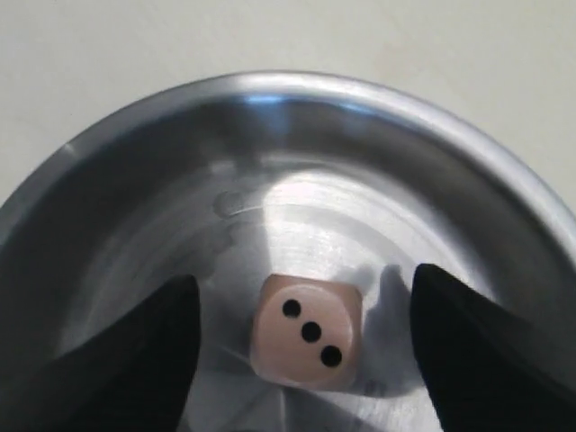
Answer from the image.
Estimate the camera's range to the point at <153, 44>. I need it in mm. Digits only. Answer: 177
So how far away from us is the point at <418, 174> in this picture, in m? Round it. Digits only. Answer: 0.14
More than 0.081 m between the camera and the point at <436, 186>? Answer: yes
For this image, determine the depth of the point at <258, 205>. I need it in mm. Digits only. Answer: 158
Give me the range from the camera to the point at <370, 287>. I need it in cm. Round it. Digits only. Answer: 15
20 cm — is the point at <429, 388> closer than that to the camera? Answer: yes
